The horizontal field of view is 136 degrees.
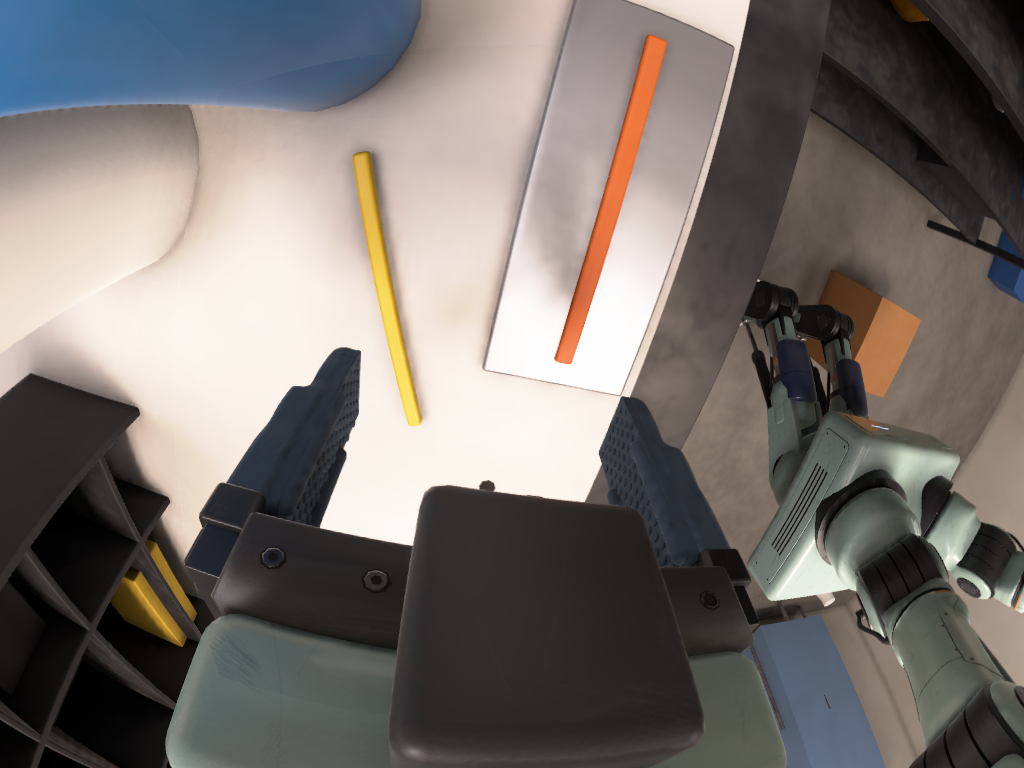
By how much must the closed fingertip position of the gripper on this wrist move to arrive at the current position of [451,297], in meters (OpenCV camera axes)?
(-0.021, -0.051, 0.054)

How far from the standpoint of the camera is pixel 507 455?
26.4 cm

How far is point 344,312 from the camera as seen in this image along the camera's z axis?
0.701ft

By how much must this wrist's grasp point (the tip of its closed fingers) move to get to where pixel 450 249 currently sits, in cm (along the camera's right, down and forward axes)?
(-2.1, -7.3, 4.2)

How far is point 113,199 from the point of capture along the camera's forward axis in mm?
113

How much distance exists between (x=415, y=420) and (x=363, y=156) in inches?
5.62

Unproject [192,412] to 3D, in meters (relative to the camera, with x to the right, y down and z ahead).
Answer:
(-0.222, 0.020, 0.243)

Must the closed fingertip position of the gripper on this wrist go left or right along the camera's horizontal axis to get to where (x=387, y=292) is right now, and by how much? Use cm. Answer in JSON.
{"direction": "left", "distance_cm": 5.2}

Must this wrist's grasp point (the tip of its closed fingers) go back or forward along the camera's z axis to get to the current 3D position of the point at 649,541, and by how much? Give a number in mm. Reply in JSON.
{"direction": "back", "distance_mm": 105}

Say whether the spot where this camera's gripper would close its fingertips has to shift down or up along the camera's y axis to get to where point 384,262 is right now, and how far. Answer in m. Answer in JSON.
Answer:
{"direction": "up", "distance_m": 0.066}

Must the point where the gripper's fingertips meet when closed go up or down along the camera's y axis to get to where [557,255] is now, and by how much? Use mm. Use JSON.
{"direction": "up", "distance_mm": 68}

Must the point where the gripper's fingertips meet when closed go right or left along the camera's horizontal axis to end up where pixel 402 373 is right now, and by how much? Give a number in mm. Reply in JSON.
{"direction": "left", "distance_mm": 49}

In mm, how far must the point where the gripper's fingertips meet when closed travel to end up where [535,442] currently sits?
108

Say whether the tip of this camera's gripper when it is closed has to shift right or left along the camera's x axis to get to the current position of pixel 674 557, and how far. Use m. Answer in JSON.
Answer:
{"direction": "right", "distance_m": 0.049}

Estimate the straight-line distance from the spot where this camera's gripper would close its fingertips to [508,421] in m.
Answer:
0.095

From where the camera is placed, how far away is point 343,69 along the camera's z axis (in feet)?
0.390

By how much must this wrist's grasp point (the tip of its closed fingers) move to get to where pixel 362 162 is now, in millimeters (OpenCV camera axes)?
(-58, -107, 11)

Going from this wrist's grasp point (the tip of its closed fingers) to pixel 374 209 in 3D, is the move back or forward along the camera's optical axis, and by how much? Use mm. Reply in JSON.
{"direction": "forward", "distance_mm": 23}
